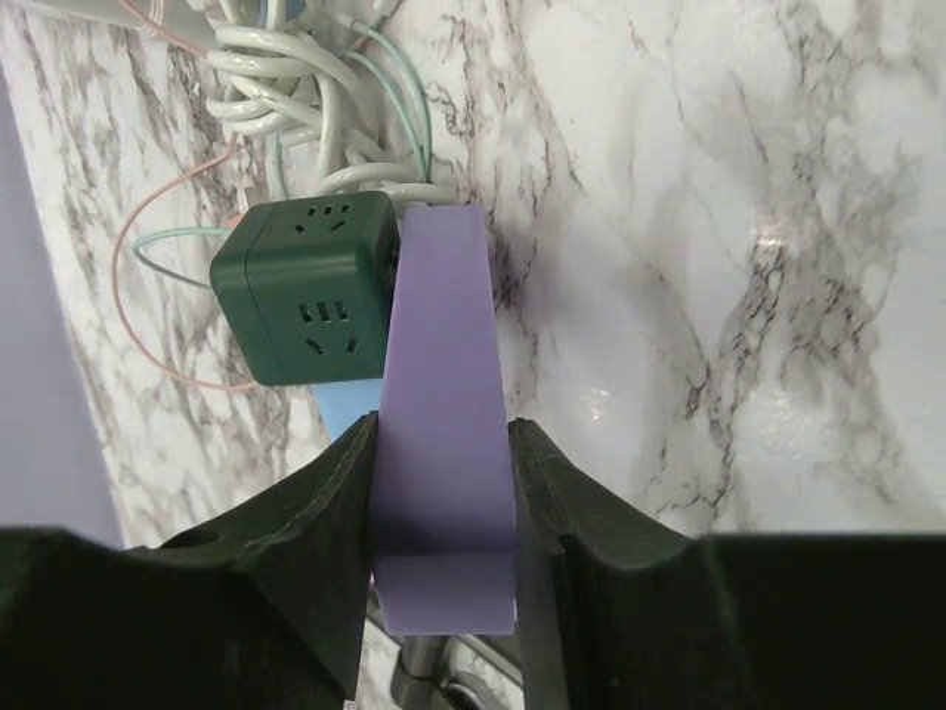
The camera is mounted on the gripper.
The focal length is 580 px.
Q: To touch the green cube adapter, would the camera have to travel farther than the purple block seen at x=441, y=518 is from it?
A: yes
Q: With y pointing up, when moving the mouse from the purple block seen at x=441, y=518 to the green cube adapter, is the vertical offset negative or positive?
A: positive
Q: Is the green cube adapter closest to the right or left edge of the photo?
A: left
Q: Suppose the purple block seen at x=441, y=518 were placed in the green cube adapter's spot. Would it appear larger in the camera image than it does now?
A: no
